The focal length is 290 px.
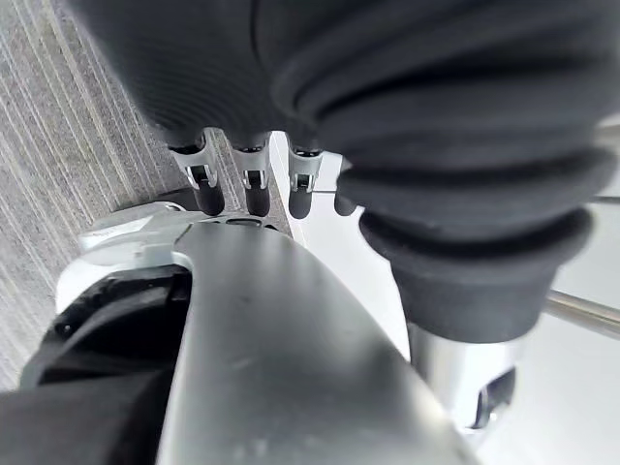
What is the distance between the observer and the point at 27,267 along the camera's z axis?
52.3 centimetres

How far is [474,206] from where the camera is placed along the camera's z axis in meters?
0.048

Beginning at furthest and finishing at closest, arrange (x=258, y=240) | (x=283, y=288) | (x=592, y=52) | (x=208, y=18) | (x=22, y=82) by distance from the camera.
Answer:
(x=22, y=82), (x=258, y=240), (x=283, y=288), (x=208, y=18), (x=592, y=52)

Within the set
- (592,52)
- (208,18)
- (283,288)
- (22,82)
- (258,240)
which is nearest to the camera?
(592,52)

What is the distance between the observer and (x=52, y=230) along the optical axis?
1.720 ft

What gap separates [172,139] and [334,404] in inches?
4.18

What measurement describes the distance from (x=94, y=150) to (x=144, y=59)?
59.3cm

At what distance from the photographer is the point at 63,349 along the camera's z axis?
0.069 meters

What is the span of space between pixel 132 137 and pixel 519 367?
64.2 cm

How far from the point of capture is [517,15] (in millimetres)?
31

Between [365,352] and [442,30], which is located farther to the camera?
[365,352]

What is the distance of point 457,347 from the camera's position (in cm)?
6.6

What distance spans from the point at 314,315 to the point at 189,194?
58.2 cm

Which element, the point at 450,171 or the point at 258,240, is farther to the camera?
the point at 258,240

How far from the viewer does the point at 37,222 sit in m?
0.514

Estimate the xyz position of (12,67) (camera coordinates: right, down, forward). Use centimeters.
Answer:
(-49.1, -28.0, 45.8)

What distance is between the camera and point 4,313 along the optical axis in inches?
20.64

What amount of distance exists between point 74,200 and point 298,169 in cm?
56.3

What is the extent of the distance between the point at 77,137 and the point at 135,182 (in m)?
0.111

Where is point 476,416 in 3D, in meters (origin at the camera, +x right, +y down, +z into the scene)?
(0.040, 0.044, 0.074)

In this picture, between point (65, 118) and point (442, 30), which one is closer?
point (442, 30)

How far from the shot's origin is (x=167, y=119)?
3.60 inches

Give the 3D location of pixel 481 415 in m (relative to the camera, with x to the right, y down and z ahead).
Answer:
(0.041, 0.044, 0.074)
